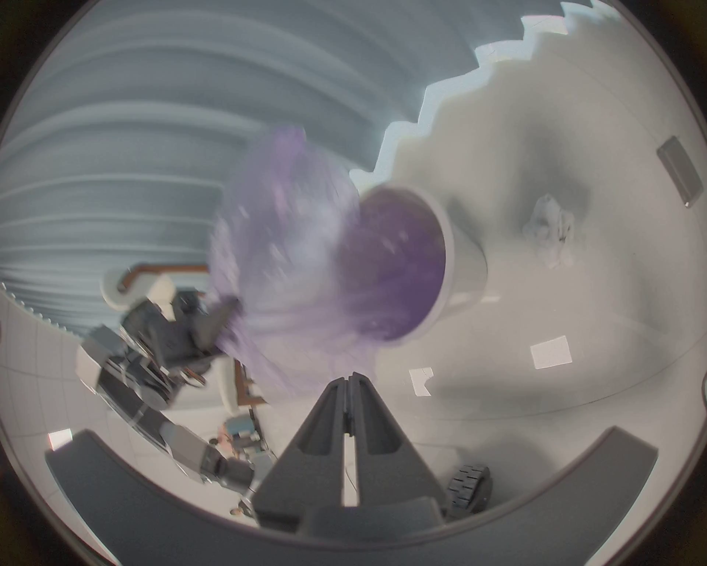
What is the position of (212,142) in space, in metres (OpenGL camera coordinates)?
(-0.381, 0.388, -0.370)

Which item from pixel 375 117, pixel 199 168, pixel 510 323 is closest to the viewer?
pixel 510 323

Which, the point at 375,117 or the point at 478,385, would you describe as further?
the point at 375,117

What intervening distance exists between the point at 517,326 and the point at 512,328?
0.011 m

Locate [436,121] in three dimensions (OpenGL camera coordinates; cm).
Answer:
(23.1, 44.6, -39.4)

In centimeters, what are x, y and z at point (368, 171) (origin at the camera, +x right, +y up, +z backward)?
(5.1, 35.9, -54.6)

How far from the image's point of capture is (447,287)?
173 mm

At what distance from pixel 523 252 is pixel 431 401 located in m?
0.397

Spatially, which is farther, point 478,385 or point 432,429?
point 432,429

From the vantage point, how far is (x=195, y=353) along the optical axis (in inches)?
6.41

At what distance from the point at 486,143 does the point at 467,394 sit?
0.558 m

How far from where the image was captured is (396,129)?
493mm

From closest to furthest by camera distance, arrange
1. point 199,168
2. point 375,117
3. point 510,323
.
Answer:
1. point 510,323
2. point 199,168
3. point 375,117

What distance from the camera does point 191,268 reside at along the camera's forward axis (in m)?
0.459

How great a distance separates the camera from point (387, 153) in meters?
0.542

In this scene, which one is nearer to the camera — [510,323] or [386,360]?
[510,323]

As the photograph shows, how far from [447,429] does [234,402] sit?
0.551 metres

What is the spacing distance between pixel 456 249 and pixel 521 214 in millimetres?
256

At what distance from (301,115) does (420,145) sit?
0.326m

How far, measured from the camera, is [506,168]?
11.14 inches

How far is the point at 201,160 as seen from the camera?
37.5 cm

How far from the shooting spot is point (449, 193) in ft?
1.285

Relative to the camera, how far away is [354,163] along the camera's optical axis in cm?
50.6
